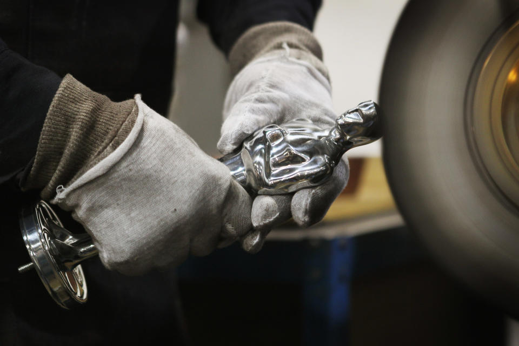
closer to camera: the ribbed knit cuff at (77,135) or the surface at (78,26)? The ribbed knit cuff at (77,135) is the nearer one.
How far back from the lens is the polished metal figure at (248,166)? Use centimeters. 51.9 cm.
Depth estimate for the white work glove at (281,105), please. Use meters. Looks like 0.560 m.
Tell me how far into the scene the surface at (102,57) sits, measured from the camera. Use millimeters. Depth: 602 mm.
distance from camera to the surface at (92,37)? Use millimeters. Approximately 595 mm.
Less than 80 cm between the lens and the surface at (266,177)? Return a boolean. True
